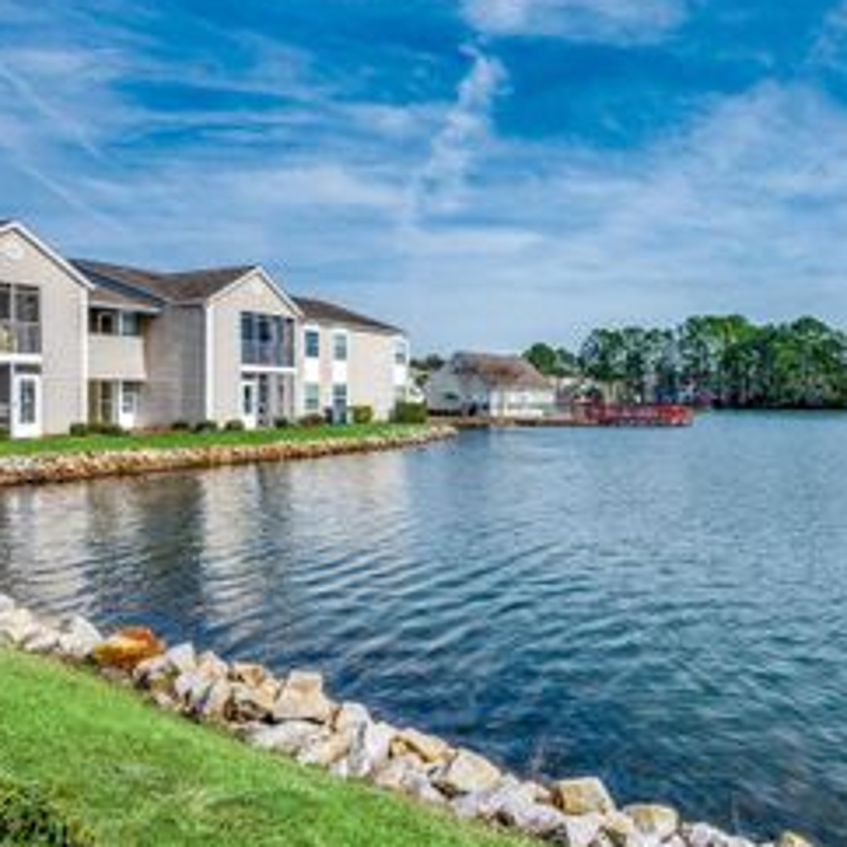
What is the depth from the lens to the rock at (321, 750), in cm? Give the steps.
Edge pixels: (302, 763), (346, 736)
Real span parallel to the image plane ≈ 39.1 cm
Span in the image = √((346 − 302)² + (763 − 736)²) = 52 px
Focal length ≈ 870 px
Depth = focal length × real span / span in the image = 870 × 39.1 / 52 = 654.2 cm
